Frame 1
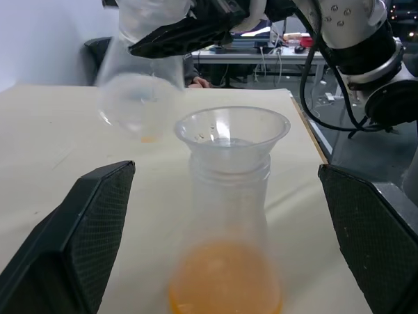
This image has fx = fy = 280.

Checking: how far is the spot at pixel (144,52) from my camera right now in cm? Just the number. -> 20
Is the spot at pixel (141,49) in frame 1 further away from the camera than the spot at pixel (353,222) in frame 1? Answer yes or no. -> yes
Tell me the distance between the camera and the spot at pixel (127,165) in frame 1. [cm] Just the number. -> 10
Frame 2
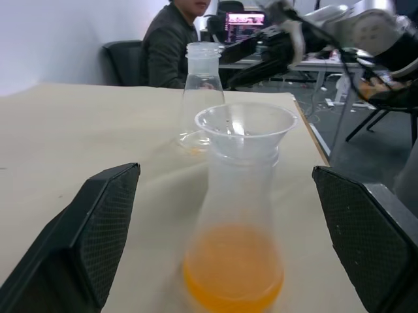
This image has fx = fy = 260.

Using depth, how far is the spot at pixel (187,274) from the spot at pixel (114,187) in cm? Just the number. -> 14
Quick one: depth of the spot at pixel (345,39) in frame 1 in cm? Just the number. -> 26
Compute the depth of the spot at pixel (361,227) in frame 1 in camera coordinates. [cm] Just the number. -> 7
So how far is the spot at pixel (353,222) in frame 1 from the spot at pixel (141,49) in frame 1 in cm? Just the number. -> 18
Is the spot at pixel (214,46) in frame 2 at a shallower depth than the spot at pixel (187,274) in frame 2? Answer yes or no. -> no
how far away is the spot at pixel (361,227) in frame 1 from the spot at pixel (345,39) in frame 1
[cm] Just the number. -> 24
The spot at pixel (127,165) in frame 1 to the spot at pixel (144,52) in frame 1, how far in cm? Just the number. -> 14
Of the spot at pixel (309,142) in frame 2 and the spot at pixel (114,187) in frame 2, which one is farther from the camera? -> spot at pixel (309,142) in frame 2
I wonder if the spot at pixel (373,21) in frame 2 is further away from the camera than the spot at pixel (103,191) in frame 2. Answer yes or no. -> yes
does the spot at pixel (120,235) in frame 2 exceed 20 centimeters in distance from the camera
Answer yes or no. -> no
